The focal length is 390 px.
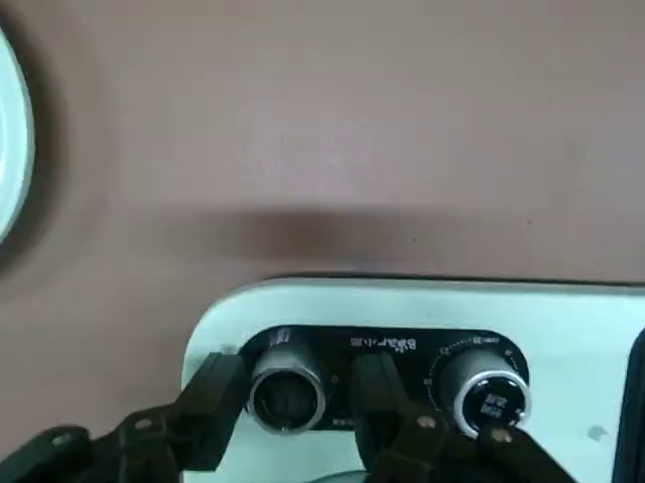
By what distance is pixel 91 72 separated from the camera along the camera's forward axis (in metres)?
0.21

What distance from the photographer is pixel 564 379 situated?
179 mm

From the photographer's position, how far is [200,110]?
212 millimetres

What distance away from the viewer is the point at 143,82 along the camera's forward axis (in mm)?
210

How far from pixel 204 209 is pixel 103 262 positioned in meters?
0.07

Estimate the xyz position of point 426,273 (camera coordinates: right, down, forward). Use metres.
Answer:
(0.059, 0.016, 0.226)

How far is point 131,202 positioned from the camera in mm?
218

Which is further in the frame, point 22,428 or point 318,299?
point 22,428

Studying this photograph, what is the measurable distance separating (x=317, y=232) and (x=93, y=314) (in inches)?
5.48

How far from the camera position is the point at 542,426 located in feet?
0.60

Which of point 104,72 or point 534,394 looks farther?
point 104,72

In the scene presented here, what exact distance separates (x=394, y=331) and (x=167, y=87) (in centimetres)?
17.4

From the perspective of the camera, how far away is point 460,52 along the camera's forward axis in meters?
0.21

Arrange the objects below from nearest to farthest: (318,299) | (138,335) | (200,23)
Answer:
1. (318,299)
2. (200,23)
3. (138,335)

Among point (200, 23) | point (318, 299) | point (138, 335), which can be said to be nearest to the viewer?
point (318, 299)

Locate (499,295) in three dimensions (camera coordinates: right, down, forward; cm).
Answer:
(7.8, 2.2, 17.4)

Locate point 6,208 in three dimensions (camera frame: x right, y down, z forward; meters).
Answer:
(-0.163, -0.019, 0.198)

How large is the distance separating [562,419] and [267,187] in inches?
7.37

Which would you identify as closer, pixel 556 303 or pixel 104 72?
pixel 556 303

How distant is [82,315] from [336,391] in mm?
156

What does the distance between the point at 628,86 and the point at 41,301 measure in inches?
13.95

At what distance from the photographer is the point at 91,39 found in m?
0.21

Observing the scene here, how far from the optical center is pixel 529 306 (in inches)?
6.87
